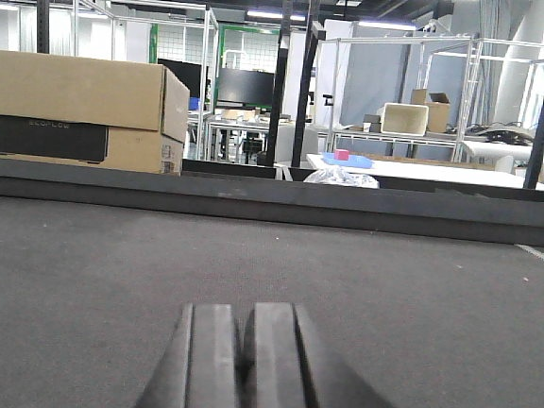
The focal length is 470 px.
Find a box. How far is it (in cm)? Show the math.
Location: (41, 108)
Edges: (56, 163), (66, 57)
Apparent size = √((66 − 56)² + (163 − 57)²) = 106 px
True size ≈ 21.1 cm
Depth = focal length × true size ÷ apparent size = 470 × 21.1 ÷ 106 = 93.6 cm
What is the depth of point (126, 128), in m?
0.94
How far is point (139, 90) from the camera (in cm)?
92.5
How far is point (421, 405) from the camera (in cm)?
40.1
